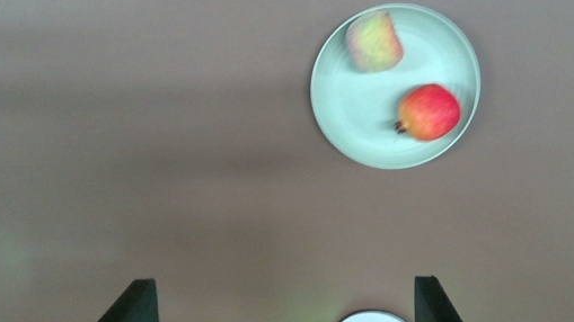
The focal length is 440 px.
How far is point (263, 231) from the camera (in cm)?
69.5
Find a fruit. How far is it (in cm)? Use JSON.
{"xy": [429, 113], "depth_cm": 54.0}
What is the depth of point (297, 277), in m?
0.713
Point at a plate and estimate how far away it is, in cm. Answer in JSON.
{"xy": [353, 101], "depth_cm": 61.8}
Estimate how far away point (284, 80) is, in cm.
62.5
